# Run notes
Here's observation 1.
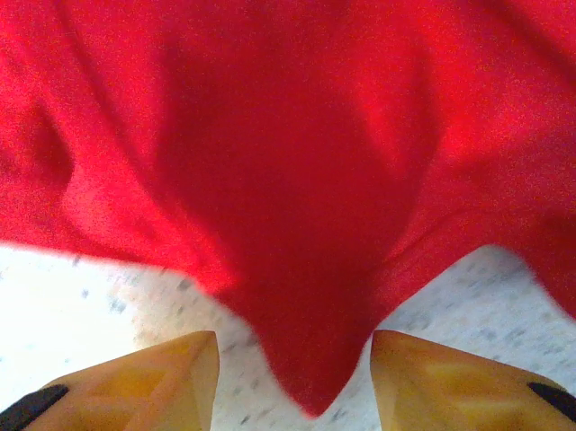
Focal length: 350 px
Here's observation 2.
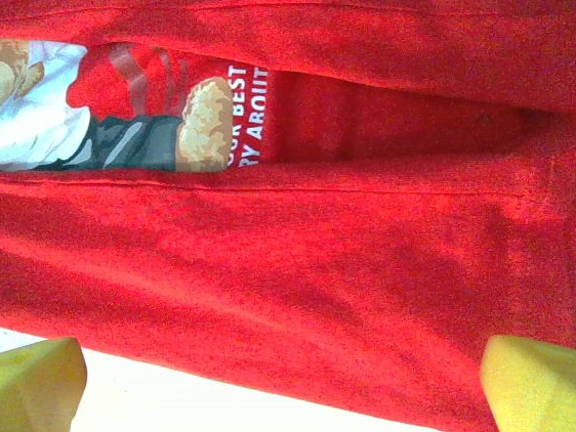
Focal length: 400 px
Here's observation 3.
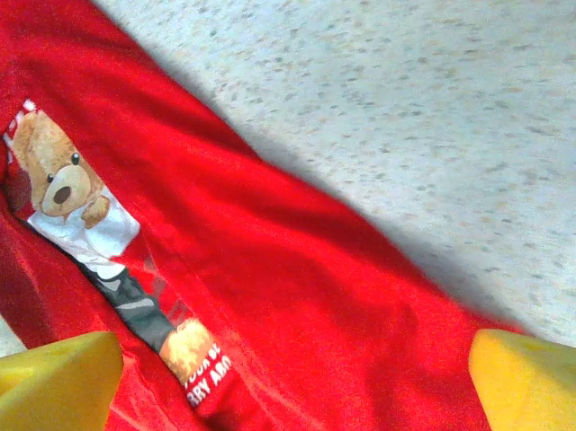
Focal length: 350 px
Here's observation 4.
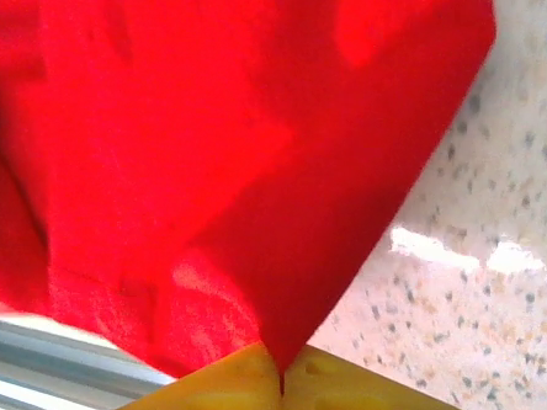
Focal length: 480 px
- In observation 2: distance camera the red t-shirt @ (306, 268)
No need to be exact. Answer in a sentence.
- Its depth is about 0.18 m.
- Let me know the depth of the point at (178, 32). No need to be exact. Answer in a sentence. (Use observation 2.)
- It's 0.19 m away.
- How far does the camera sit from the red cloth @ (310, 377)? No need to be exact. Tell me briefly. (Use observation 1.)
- 0.09 m.
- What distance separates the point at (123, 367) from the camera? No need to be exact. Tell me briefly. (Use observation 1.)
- Around 0.07 m.
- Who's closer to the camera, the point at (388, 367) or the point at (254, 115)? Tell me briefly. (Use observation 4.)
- Going with the point at (254, 115).
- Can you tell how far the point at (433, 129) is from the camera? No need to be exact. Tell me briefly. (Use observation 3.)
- Somewhere near 0.17 m.
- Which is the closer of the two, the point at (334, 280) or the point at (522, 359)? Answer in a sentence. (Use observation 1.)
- The point at (334, 280) is the nearer one.
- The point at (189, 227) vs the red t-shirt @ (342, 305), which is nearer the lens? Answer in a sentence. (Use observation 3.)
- The red t-shirt @ (342, 305) is nearer the lens.
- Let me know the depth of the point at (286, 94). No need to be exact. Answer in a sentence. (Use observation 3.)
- I'd say 0.20 m.
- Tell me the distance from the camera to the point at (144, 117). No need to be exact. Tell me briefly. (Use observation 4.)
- 0.14 m, roughly.
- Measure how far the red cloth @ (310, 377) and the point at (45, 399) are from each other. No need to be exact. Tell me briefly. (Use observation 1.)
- Roughly 0.06 m.
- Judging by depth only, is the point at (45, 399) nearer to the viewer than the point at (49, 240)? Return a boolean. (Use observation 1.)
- true
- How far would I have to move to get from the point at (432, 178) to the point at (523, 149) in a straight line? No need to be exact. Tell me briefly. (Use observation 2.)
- Roughly 0.03 m in a straight line.
